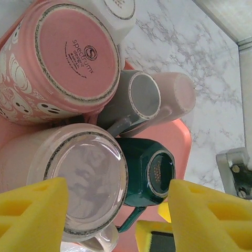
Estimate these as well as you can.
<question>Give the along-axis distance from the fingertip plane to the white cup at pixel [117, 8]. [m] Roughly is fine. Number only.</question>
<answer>0.15</answer>
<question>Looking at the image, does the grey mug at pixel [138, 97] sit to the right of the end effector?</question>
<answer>yes</answer>
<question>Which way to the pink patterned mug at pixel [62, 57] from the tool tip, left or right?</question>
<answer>left</answer>
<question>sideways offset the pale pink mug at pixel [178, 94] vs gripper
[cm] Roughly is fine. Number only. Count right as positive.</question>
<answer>+7</answer>
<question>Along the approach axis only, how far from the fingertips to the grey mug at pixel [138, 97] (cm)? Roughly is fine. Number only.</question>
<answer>13</answer>
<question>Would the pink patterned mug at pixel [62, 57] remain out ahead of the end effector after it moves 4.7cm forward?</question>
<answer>yes</answer>
